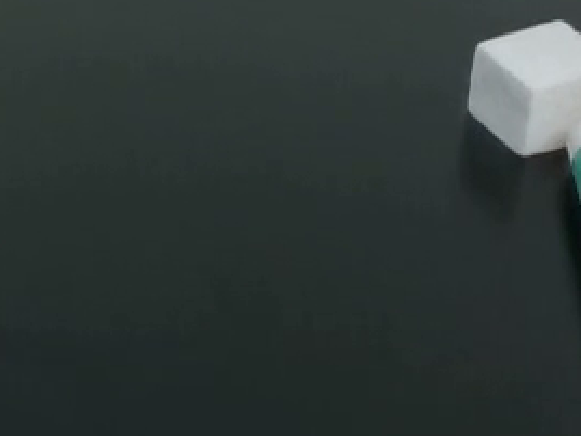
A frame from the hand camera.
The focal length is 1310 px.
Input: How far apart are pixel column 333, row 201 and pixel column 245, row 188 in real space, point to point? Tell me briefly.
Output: Looks like 2.9 centimetres.
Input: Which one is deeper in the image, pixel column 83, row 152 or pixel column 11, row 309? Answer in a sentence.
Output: Pixel column 83, row 152 is the more distant one.
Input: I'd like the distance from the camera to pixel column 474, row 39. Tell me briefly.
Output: Maybe 51.5 centimetres.
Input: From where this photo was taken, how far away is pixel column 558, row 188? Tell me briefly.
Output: About 43.0 centimetres from the camera.
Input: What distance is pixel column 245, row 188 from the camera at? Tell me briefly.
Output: Depth: 42.6 centimetres.
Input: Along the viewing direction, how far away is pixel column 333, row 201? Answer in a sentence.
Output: I'd say 42.1 centimetres.
